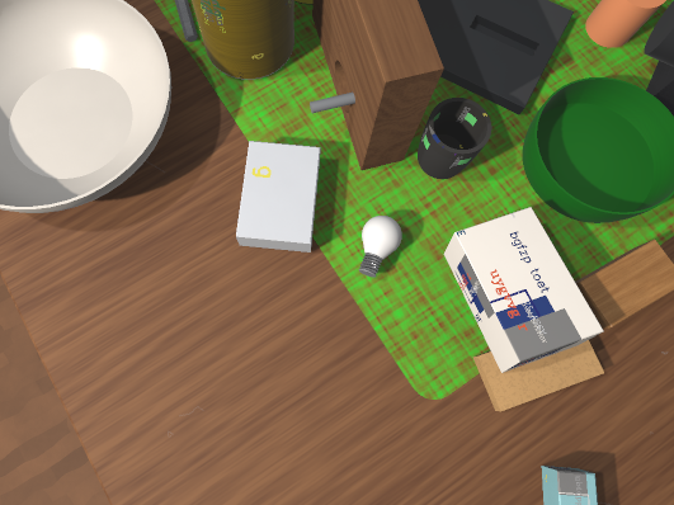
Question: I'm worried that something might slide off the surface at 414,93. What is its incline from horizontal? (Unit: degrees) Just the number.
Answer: 90

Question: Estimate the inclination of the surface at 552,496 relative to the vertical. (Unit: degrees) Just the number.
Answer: 1

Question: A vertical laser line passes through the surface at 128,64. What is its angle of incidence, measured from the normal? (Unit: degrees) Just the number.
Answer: 37

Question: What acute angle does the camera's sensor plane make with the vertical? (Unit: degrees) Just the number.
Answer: 76

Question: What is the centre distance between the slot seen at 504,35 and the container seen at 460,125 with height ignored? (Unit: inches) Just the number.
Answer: 4

